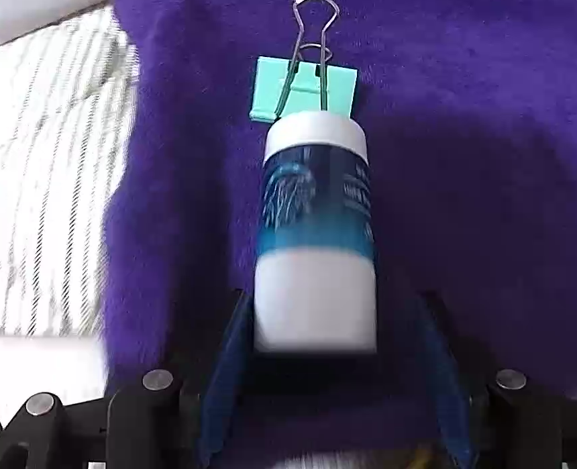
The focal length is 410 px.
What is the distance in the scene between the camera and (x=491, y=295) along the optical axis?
0.142m

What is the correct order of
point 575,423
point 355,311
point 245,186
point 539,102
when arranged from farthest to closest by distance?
1. point 539,102
2. point 245,186
3. point 355,311
4. point 575,423

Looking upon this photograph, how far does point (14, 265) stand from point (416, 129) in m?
0.187

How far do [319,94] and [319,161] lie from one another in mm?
51

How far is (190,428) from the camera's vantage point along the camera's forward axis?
71 millimetres

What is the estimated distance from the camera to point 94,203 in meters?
0.161

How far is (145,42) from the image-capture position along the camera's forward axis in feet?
0.508

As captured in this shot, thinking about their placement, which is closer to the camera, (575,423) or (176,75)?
(575,423)

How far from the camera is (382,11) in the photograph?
0.188m

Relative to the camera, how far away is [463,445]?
7.0 centimetres

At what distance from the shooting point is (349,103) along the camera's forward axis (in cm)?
16.2

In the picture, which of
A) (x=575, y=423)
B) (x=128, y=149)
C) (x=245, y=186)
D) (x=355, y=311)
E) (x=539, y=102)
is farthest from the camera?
(x=539, y=102)

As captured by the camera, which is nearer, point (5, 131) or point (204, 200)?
point (204, 200)

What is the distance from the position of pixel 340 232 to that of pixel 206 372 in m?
0.053

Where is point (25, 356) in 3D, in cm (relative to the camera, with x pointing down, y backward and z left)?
(4.9, -13.2, 10.3)

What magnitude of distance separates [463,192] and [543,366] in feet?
0.259

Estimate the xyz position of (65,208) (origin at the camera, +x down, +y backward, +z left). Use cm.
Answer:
(-0.9, -16.0, 9.7)

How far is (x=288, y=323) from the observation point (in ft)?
0.351

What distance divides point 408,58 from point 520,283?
12.3cm

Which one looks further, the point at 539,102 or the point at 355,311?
the point at 539,102

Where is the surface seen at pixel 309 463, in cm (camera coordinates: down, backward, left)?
(7.8, -12.4, -0.5)

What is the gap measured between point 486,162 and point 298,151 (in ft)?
0.306

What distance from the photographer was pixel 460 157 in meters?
0.165
